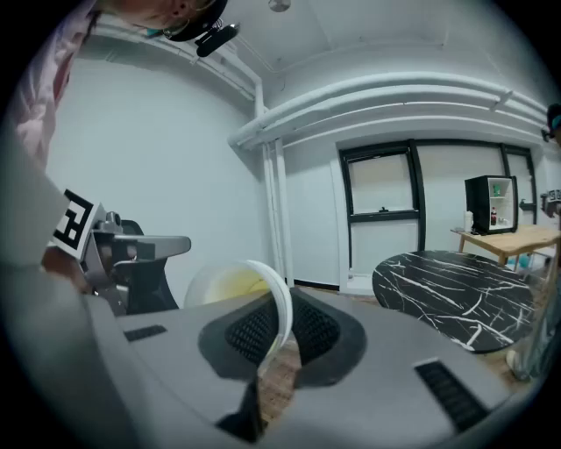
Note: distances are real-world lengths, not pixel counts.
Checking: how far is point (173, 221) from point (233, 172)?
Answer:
0.90m
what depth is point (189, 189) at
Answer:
1.07m
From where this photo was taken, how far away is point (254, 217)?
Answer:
1.78m
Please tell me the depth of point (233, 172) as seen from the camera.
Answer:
1.51m
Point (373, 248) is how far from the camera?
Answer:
1.54m
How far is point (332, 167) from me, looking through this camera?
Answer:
1.38m
